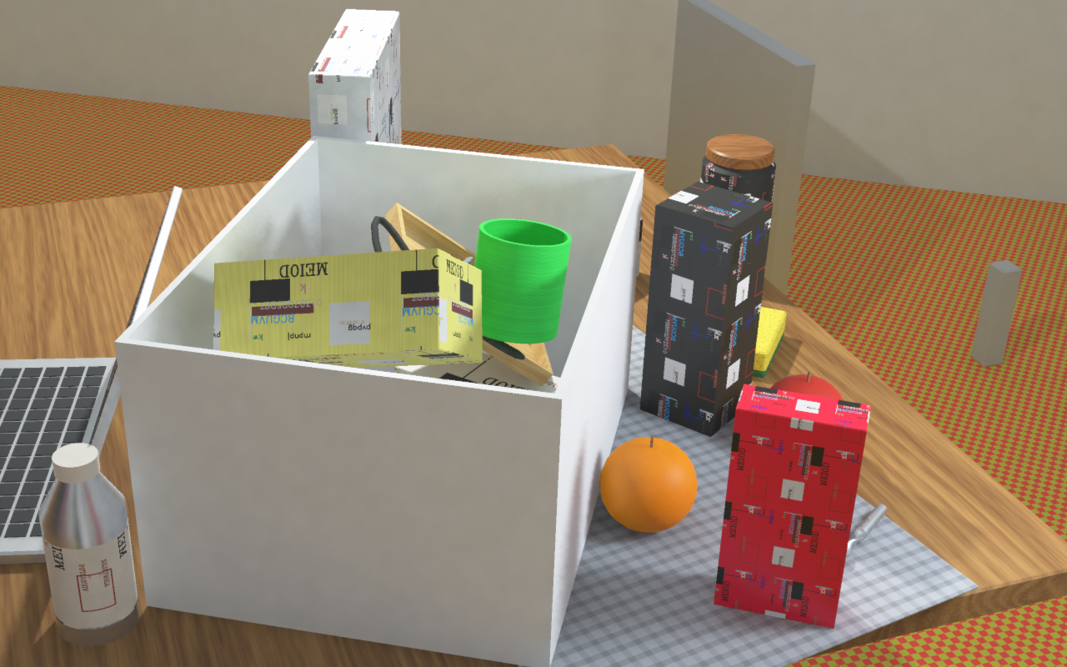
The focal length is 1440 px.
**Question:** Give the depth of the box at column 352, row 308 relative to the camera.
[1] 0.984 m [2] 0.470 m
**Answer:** 1

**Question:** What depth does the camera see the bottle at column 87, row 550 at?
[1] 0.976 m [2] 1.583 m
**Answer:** 1

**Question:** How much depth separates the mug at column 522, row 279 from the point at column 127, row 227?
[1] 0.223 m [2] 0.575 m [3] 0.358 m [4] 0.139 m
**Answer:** 2

